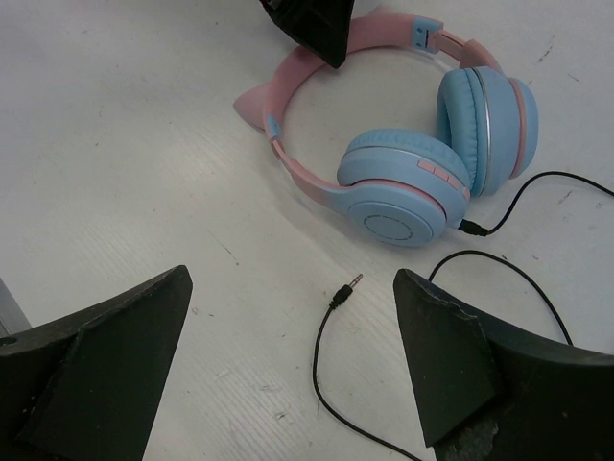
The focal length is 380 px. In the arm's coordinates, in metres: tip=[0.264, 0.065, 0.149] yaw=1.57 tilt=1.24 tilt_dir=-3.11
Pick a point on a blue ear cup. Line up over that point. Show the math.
Blue ear cup: pixel (414, 178)
Going straight down, the gripper lands at: (315, 321)
Offset right in the picture ≈ 0.064 m
Offset up in the picture ≈ 0.073 m
Picture right, in the arm's axes = (cos(yaw), sin(yaw)) = (cos(1.57), sin(1.57)) = (0.001, 1.000)
Picture up, in the arm's axes = (-sin(yaw), cos(yaw)) = (-1.000, 0.001)
Move = offset right × picture right + offset up × picture up = 0.064 × (0.001, 1.000) + 0.073 × (-1.000, 0.001) = (-0.073, 0.064) m
Target = tip + move = (0.264, 0.065) + (-0.073, 0.064) = (0.191, 0.129) m
Length of the move = √((-0.073)² + 0.064²) = 0.097 m
Lined up before the move (within 0.02 m)? 0.097 ≥ 0.02, so no
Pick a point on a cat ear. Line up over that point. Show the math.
Cat ear: pixel (247, 105)
Going straight down, the gripper lands at: (315, 321)
Offset right in the picture ≈ -0.060 m
Offset up in the picture ≈ 0.192 m
Picture right, in the arm's axes = (cos(yaw), sin(yaw)) = (cos(1.57), sin(1.57)) = (0.001, 1.000)
Picture up, in the arm's axes = (-sin(yaw), cos(yaw)) = (-1.000, 0.001)
Move = offset right × picture right + offset up × picture up = -0.060 × (0.001, 1.000) + 0.192 × (-1.000, 0.001) = (-0.192, -0.060) m
Target = tip + move = (0.264, 0.065) + (-0.192, -0.060) = (0.072, 0.005) m
Length of the move = √((-0.192)² + (-0.060)²) = 0.201 m
Lined up before the move (within 0.02 m)? 0.201 ≥ 0.02, so no
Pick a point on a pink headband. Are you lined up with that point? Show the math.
Pink headband: pixel (378, 29)
Going straight down, the gripper lands at: (315, 321)
Offset right in the picture ≈ 0.058 m
Offset up in the picture ≈ 0.245 m
Picture right, in the arm's axes = (cos(yaw), sin(yaw)) = (cos(1.57), sin(1.57)) = (0.001, 1.000)
Picture up, in the arm's axes = (-sin(yaw), cos(yaw)) = (-1.000, 0.001)
Move = offset right × picture right + offset up × picture up = 0.058 × (0.001, 1.000) + 0.245 × (-1.000, 0.001) = (-0.245, 0.058) m
Target = tip + move = (0.264, 0.065) + (-0.245, 0.058) = (0.019, 0.123) m
Length of the move = √((-0.245)² + 0.058²) = 0.252 m
Lined up (within 0.02 m)? 0.252 ≥ 0.02, so no
